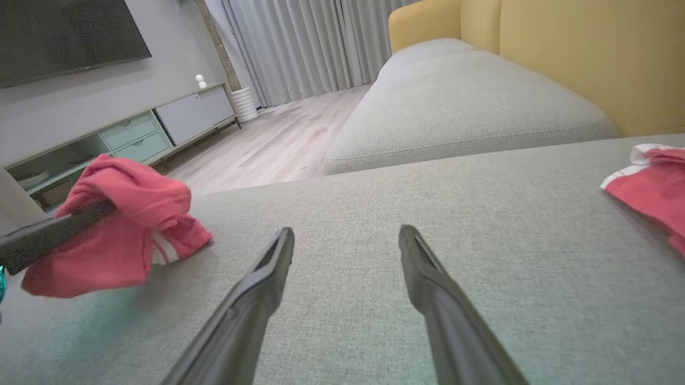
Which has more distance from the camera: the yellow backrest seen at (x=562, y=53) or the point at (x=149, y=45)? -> the point at (x=149, y=45)
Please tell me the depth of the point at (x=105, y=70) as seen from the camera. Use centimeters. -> The depth is 197.6 cm.
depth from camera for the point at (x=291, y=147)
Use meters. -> The point at (x=291, y=147) sits about 1.861 m away.
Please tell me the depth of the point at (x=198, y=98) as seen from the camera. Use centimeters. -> Around 238.5 cm.
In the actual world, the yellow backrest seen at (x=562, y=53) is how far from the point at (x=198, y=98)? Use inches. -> About 104.1 in apart.
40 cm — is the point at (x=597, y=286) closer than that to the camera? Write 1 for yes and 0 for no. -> 1
